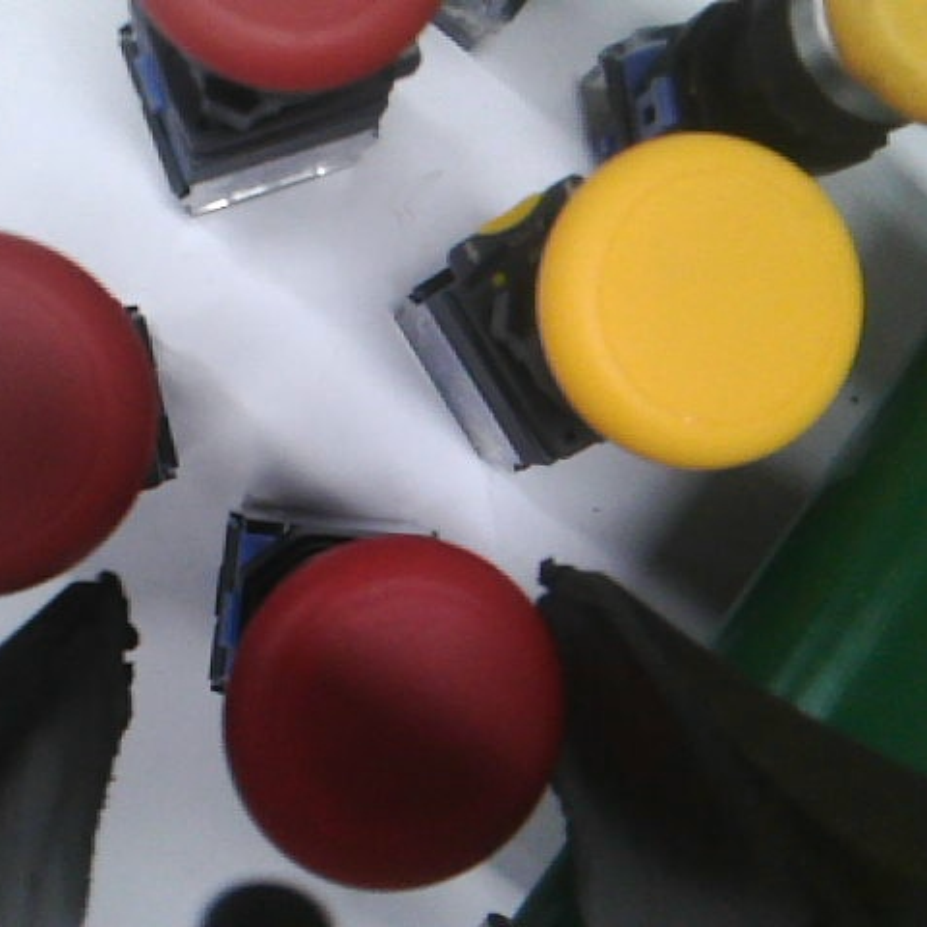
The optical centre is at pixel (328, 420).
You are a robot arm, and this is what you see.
**Question:** Determine the vector, in cm, from the camera's origin to the yellow button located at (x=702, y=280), with components along x right, y down, z forward.
**Answer:** (4.2, -1.6, 10.7)

